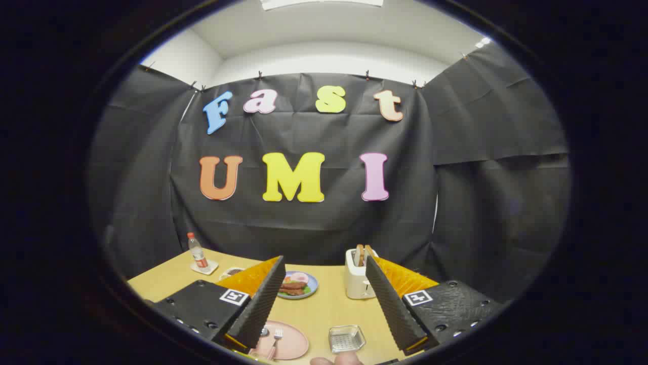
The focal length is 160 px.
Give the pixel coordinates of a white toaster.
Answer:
[357,279]

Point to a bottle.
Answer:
(197, 251)

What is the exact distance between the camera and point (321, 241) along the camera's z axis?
0.857m

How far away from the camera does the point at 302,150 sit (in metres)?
0.914

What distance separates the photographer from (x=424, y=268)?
79.3cm

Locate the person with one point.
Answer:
(336, 360)

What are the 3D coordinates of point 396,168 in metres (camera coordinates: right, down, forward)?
(0.398, -0.116, 0.903)

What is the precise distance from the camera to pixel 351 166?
36.16 inches

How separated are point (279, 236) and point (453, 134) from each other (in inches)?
46.92

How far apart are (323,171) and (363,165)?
23.3 centimetres

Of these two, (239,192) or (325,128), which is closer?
(239,192)

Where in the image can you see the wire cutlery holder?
(347, 338)

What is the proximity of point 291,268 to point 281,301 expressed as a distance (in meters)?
0.276

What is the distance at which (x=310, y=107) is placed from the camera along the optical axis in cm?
95.0

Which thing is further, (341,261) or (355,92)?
(355,92)

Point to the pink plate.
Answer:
(291, 342)

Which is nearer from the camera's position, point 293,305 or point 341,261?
point 293,305

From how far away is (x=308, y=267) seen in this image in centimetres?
71.0

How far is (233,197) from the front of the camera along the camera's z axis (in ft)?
2.768

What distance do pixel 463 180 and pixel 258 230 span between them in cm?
116.0

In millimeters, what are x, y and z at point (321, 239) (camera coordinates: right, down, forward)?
(-39, 340, 858)

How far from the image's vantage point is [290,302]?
0.422 meters
